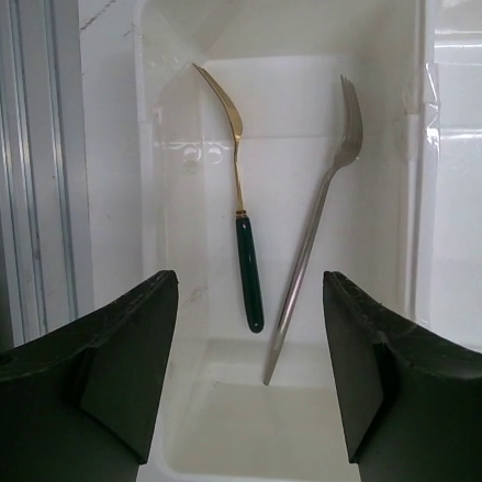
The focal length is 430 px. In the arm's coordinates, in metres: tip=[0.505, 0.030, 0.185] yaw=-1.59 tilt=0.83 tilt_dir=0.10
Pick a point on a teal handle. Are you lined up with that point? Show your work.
Teal handle: pixel (244, 232)
Spot straight below the gripper: (284, 240)
Error right in the picture ≈ -0.027 m
Error up in the picture ≈ 0.006 m
Picture right, in the arm's axes = (cos(yaw), sin(yaw)) = (cos(-1.59), sin(-1.59)) = (-0.019, -1.000)
Picture up, in the arm's axes = (-sin(yaw), cos(yaw)) = (1.000, -0.019)
Move = error right · picture right + error up · picture up = -0.027 · (-0.019, -1.000) + 0.006 · (1.000, -0.019) = (0.007, 0.027) m
Goal = tip + move = (0.505, 0.030) + (0.007, 0.027) = (0.512, 0.057) m
Distance to move = √(0.007² + 0.027²) = 0.028 m
Lined up (within 0.02 m)? 0.028 ≥ 0.02, so no
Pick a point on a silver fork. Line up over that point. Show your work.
Silver fork: pixel (351, 142)
Spot straight below the gripper: (284, 240)
Error right in the picture ≈ 0.047 m
Error up in the picture ≈ 0.067 m
Picture right, in the arm's axes = (cos(yaw), sin(yaw)) = (cos(-1.59), sin(-1.59)) = (-0.019, -1.000)
Picture up, in the arm's axes = (-sin(yaw), cos(yaw)) = (1.000, -0.019)
Move = error right · picture right + error up · picture up = 0.047 · (-0.019, -1.000) + 0.067 · (1.000, -0.019) = (0.066, -0.048) m
Goal = tip + move = (0.505, 0.030) + (0.066, -0.048) = (0.571, -0.018) m
Distance to move = √(0.066² + (-0.048)²) = 0.082 m
Lined up to begin with (within 0.02 m)? 0.082 ≥ 0.02, so no
